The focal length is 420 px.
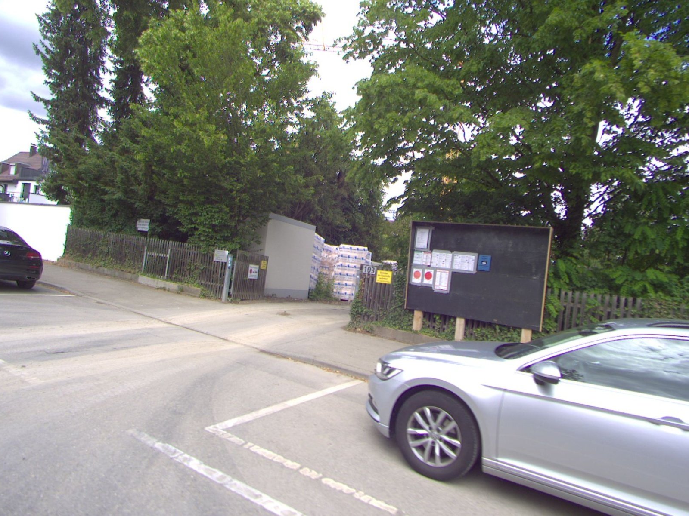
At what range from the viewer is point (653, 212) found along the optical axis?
23.5ft

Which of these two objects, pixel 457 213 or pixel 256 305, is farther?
pixel 256 305

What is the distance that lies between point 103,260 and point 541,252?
13.8m

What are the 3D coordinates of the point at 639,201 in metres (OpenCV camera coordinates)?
(5.13, -0.94, 7.45)

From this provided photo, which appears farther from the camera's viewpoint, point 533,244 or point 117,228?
point 117,228

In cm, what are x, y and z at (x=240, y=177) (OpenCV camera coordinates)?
(-296, -219, 1208)

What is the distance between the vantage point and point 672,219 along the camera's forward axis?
721cm

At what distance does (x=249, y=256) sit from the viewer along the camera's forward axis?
1224cm

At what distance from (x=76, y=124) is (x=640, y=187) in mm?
21381

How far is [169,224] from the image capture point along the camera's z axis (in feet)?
47.3

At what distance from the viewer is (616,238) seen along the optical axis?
763 centimetres

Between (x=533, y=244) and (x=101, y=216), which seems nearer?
(x=533, y=244)

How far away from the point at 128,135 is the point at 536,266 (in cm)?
1478

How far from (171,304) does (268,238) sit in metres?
4.51

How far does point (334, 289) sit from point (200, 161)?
9.89 m

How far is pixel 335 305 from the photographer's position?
16.3m

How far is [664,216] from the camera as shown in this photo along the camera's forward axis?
7.10 metres

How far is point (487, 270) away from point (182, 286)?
28.0 feet

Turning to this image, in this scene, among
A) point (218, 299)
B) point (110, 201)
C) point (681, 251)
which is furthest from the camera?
point (110, 201)

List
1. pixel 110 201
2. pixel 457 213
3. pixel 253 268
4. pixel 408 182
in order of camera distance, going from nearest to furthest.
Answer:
pixel 457 213
pixel 408 182
pixel 253 268
pixel 110 201

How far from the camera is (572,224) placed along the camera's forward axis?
31.1 ft

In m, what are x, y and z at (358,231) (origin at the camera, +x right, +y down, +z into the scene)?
(0.97, -1.78, 30.48)

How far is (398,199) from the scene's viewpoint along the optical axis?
10.9m
